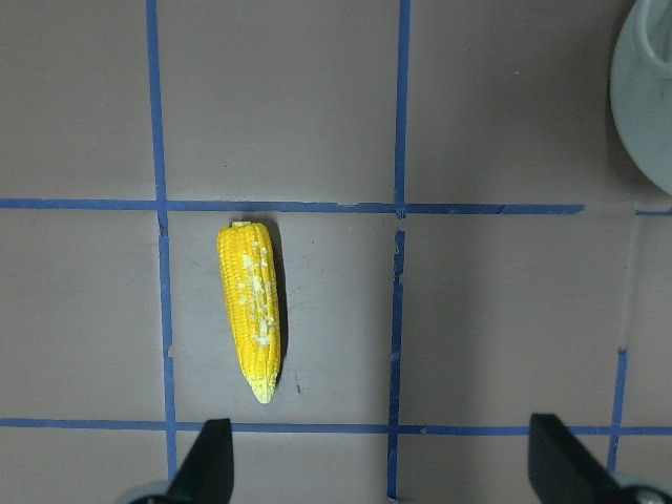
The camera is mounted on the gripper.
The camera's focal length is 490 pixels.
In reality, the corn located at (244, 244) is 4.9 cm wide.
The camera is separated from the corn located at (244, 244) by 46.2 cm.
